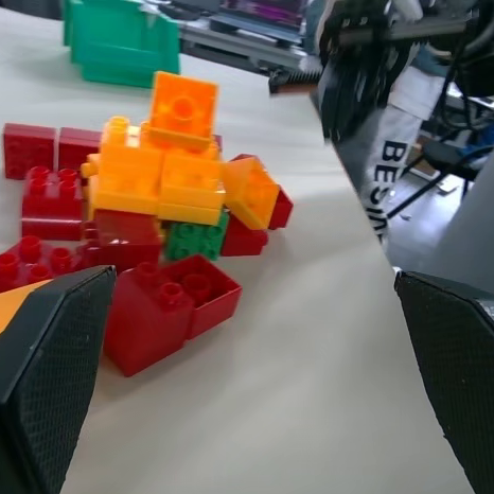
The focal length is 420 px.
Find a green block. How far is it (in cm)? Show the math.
Pixel: (189, 239)
Endpoints: (169, 235), (224, 235)
Size in pixels = 224 − 169 = 55 px
True size ≈ 3.0 cm
Depth = focal length × true size / size in pixels = 420 × 3.0 / 55 = 22.9 cm
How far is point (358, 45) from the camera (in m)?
0.264
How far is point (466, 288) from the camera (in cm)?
8.1
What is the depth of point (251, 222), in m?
0.241
